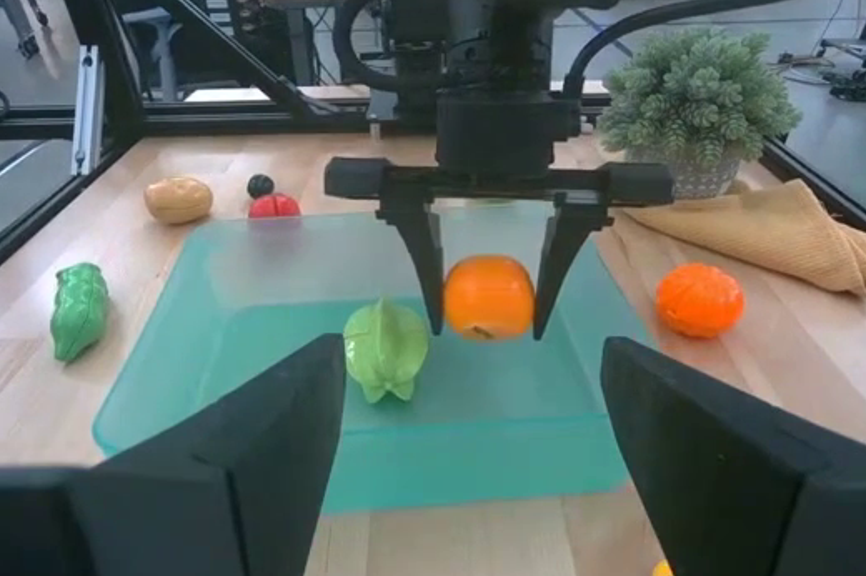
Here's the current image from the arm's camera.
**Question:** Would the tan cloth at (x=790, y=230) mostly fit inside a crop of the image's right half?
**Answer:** yes

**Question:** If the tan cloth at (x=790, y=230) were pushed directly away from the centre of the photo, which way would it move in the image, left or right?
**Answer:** right

